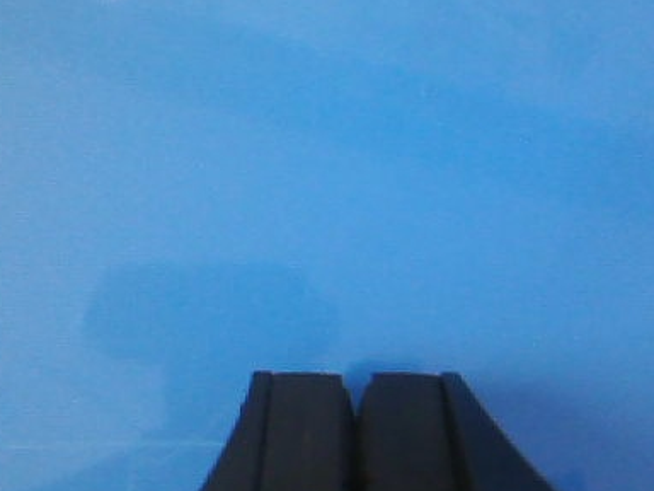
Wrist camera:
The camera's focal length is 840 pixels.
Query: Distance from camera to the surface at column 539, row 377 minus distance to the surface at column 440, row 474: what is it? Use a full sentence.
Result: In this image, the surface at column 539, row 377 is behind the surface at column 440, row 474 by roughly 4.4 cm.
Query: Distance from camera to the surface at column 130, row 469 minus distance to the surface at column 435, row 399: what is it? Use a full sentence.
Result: In this image, the surface at column 130, row 469 is behind the surface at column 435, row 399 by roughly 3.0 cm.
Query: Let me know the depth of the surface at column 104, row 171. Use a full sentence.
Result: From the viewpoint of this photo, the surface at column 104, row 171 is 13.1 cm away.
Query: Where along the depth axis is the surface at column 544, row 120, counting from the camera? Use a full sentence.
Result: The surface at column 544, row 120 is at a depth of 12.9 cm.
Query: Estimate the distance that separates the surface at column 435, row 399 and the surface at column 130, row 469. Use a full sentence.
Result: The straight-line distance between the surface at column 435, row 399 and the surface at column 130, row 469 is 5.5 cm.
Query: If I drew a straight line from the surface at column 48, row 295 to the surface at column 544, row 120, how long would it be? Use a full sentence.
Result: The straight-line distance between the surface at column 48, row 295 and the surface at column 544, row 120 is 8.1 cm.
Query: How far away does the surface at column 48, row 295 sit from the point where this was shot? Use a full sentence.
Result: The range from the camera to the surface at column 48, row 295 is 13.2 cm.
